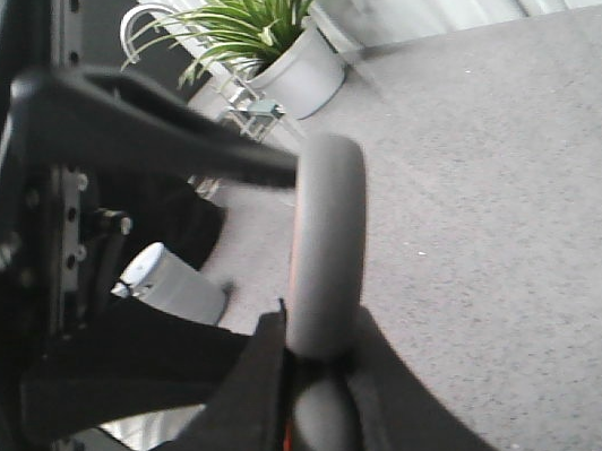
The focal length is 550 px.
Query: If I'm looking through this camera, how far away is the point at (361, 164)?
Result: 9 centimetres
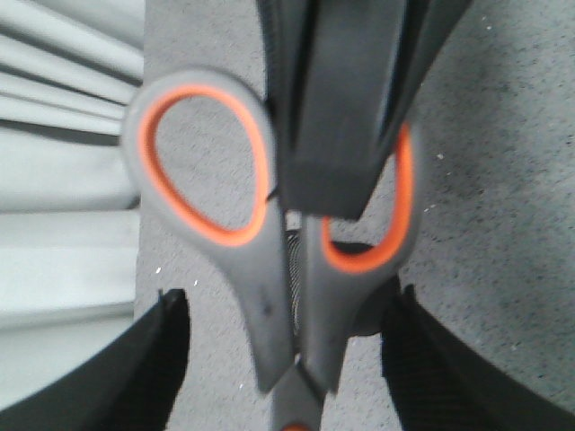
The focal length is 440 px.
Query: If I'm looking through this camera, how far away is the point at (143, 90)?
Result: 10 centimetres
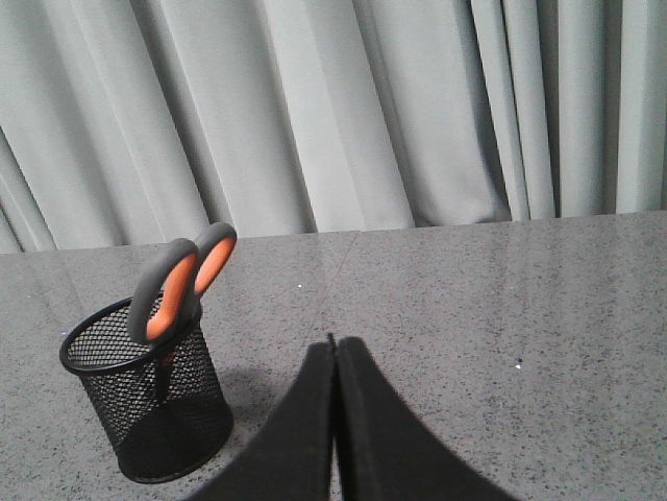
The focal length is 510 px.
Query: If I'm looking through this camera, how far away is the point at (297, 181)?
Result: 69 centimetres
